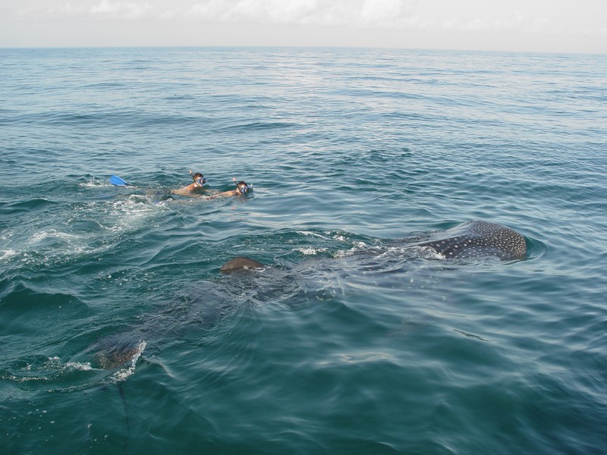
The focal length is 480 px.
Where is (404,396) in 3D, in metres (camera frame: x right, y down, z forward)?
(1.67, 2.81, 7.95)

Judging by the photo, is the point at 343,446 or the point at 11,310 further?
the point at 11,310

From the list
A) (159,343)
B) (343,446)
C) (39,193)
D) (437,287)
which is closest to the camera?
(343,446)

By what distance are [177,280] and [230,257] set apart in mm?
1885

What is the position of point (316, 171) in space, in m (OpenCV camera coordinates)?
(0.59, -2.68, 22.73)

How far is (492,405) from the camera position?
7746 mm

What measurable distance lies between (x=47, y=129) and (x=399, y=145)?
23018mm

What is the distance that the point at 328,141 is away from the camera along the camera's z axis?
28328mm

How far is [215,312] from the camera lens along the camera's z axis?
10.2 meters

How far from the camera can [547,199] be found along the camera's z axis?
19.3 m

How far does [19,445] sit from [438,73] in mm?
74856

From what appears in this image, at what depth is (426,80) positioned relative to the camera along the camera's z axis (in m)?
61.4

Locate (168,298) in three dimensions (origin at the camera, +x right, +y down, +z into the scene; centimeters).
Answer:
(-305, 160, 1081)

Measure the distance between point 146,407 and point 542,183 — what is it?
19.3 m

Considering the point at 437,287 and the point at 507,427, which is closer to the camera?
the point at 507,427

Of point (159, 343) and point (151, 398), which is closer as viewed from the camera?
point (151, 398)

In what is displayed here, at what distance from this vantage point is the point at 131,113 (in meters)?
37.5

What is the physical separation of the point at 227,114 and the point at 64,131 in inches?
462

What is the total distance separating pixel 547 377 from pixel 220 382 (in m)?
5.74

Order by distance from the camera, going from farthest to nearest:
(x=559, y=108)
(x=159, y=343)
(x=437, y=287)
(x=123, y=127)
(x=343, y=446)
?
1. (x=559, y=108)
2. (x=123, y=127)
3. (x=437, y=287)
4. (x=159, y=343)
5. (x=343, y=446)

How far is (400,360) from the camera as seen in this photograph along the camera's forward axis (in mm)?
8930

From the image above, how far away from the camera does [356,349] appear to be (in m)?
9.30

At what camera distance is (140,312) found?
33.5ft
